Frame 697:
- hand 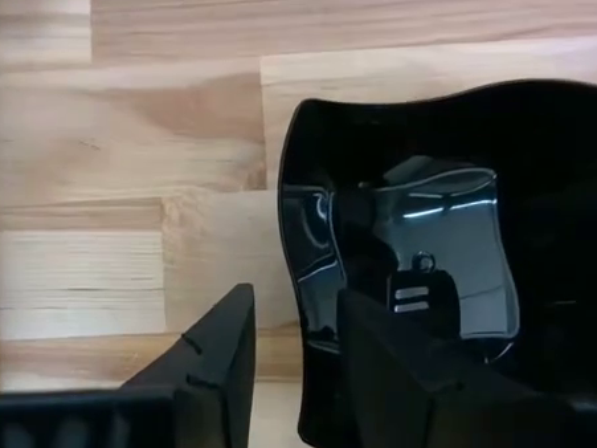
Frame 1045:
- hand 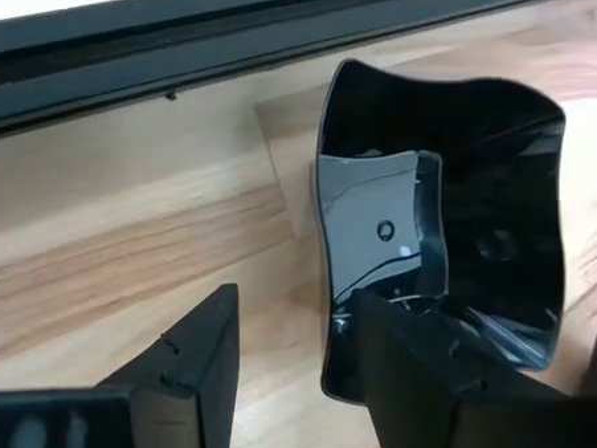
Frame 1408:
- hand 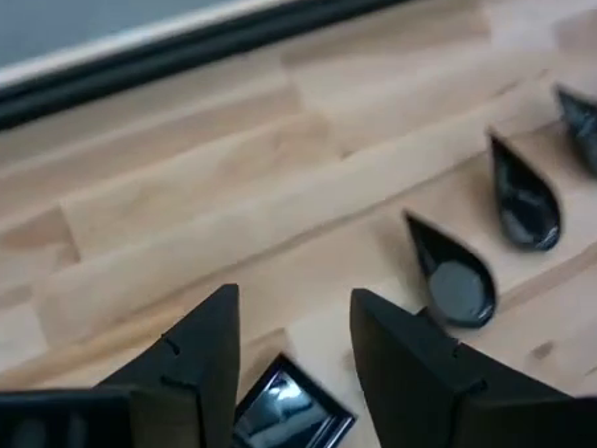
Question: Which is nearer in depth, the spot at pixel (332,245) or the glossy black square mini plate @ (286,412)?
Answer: glossy black square mini plate @ (286,412)

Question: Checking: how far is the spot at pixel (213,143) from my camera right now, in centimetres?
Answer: 28.8

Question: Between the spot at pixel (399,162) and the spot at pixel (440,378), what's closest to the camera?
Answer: spot at pixel (440,378)

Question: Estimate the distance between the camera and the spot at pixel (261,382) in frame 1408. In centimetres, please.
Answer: 25.5

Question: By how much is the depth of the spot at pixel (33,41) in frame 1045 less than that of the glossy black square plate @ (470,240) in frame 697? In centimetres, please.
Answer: 3.7

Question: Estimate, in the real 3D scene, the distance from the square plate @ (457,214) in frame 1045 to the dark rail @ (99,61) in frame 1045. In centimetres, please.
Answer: 11.8

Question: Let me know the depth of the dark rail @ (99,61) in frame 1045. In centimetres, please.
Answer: 10.0

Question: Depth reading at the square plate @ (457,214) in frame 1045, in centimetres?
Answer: 15.0

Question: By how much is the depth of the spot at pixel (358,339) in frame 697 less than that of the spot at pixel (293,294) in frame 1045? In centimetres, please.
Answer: 4.9

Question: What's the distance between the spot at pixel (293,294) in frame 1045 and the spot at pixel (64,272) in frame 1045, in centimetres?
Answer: 6.8

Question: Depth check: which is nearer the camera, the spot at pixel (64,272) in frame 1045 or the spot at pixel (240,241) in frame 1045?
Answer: spot at pixel (64,272) in frame 1045

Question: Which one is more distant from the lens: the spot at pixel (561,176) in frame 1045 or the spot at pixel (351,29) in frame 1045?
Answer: spot at pixel (561,176) in frame 1045

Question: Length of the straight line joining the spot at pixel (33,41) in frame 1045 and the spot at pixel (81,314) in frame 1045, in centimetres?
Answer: 6.8

